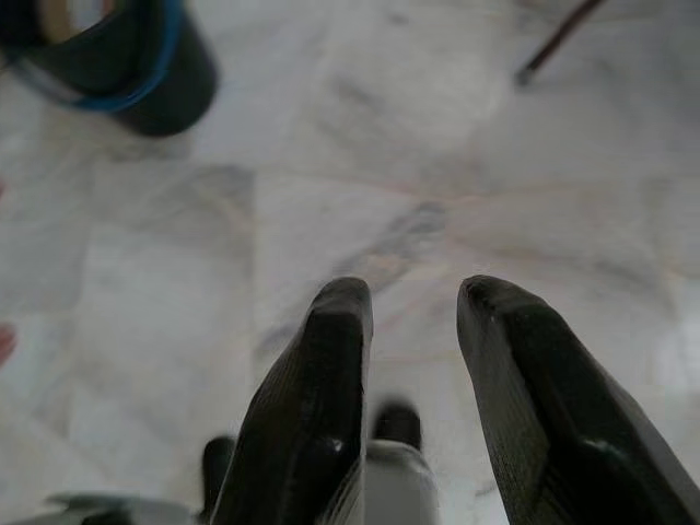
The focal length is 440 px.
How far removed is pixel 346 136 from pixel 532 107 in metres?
0.347

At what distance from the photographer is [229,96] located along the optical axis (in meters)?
0.864

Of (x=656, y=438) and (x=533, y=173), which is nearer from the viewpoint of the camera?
(x=656, y=438)

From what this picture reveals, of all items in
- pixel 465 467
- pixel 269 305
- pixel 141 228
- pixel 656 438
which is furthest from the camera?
pixel 141 228

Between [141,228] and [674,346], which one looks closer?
[674,346]

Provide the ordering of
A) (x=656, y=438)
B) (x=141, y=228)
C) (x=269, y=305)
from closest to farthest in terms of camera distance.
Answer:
1. (x=656, y=438)
2. (x=269, y=305)
3. (x=141, y=228)

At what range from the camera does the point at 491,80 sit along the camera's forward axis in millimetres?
818

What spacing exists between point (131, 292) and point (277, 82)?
1.563 ft

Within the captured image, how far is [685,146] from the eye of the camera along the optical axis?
2.646ft

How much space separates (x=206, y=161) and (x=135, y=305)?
0.295 metres

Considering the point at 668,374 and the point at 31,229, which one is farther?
the point at 31,229

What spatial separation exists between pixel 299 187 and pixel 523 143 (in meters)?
0.411

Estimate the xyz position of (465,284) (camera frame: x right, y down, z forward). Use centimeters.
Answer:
(2.6, 0.6, 9.9)

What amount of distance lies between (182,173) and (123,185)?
0.120 metres

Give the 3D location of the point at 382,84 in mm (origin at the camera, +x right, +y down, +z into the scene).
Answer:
(63, -321, 826)

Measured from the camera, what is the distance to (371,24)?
85.6 cm

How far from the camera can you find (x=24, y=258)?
2.783 ft

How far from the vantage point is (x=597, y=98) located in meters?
0.827

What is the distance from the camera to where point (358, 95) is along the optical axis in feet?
2.710

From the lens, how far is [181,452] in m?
0.691

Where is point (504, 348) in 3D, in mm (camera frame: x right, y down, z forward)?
(24, 14, 69)

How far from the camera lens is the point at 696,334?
0.650m

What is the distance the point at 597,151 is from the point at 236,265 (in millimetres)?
683
